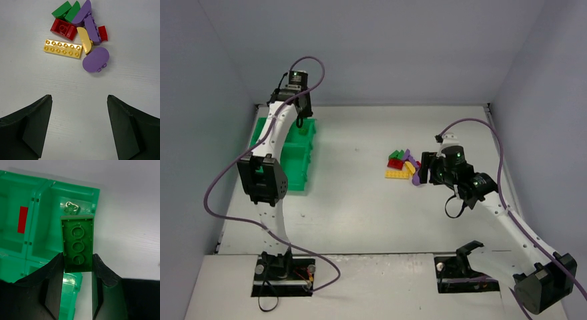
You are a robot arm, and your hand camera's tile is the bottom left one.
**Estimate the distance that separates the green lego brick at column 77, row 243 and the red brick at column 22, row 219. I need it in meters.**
0.229 m.

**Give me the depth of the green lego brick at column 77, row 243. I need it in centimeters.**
13.4 cm.

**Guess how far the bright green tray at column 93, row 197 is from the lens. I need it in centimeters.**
26.5 cm.

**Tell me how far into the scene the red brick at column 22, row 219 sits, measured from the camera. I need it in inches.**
12.3 in.

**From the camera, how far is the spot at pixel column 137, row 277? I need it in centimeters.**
33.1 cm.

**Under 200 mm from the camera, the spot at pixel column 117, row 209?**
No.

